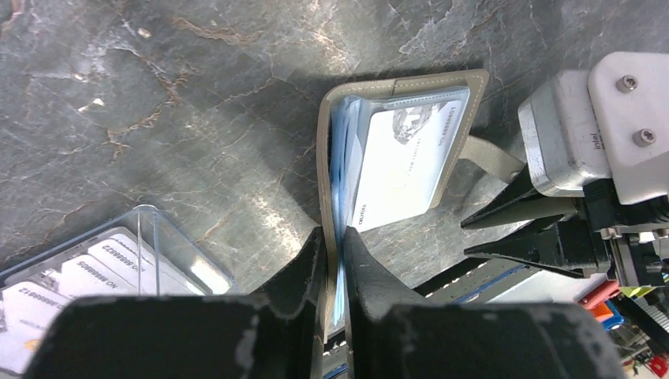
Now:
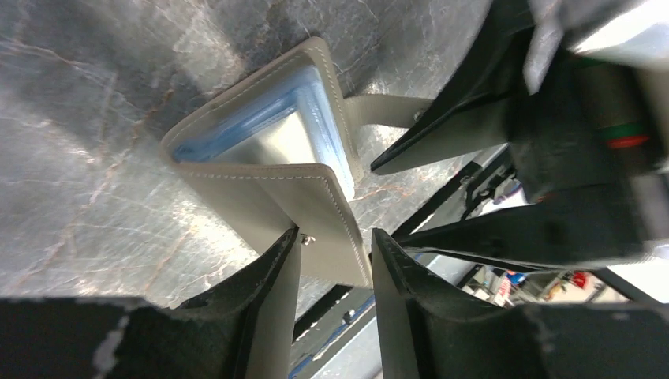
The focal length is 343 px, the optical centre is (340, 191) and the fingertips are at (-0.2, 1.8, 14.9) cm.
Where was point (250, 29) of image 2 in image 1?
[452, 43]
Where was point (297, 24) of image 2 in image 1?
[485, 44]
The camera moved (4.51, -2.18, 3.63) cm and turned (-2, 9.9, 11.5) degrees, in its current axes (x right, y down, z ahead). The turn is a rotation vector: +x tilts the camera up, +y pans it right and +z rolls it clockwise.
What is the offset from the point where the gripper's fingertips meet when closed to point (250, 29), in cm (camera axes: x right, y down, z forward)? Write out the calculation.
Same point in image 1: (452, 43)
Lens distortion: small
Corrected for the turn = (452, 43) rotated by (2, -9.9, -11.5) degrees = (359, 20)
Parallax in x = 359 - 250 = 109 px
Pixels from centre = 359 - 340 = 19 px
Depth = (focal length × move right - pixels from centre × move ahead) / parallax = (343 × 4.51 - 19 × 3.63) / 109 = (1546.93 - 68.97) / 109 = 1477.96 / 109 = 13.6 cm
Right of the camera = (x - centre x) × depth / focal length = (250 - 340) × 13.6 / 343 = -3.6 cm
Down from the camera = (y - centre y) × depth / focal length = (29 - 191) × 13.6 / 343 = -6.4 cm
From the fingertips = (right, down, depth) - fingertips = (-3.6, -6.4, 13.6) - (-0.2, 1.8, 14.9) = (-3.4, -8.2, -1.3) cm
Between the fingers? no
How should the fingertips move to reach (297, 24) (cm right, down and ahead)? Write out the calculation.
Same point in image 1: (485, 44)
Lens distortion: small
Corrected for the turn = (485, 44) rotated by (2, -9.9, -11.5) degrees = (390, 18)
Parallax in x = 390 - 297 = 93 px
Pixels from centre = 390 - 340 = 50 px
Depth = (focal length × move right - pixels from centre × move ahead) / parallax = (343 × 4.51 - 50 × 3.63) / 93 = (1546.93 - 181.5) / 93 = 1365.43 / 93 = 14.7 cm
Right of the camera = (x - centre x) × depth / focal length = (297 - 340) × 14.7 / 343 = -1.8 cm
Down from the camera = (y - centre y) × depth / focal length = (24 - 191) × 14.7 / 343 = -7.2 cm
From the fingertips = (right, down, depth) - fingertips = (-1.8, -7.2, 14.7) - (-0.2, 1.8, 14.9) = (-1.6, -9.0, -0.2) cm
Between the fingers? no
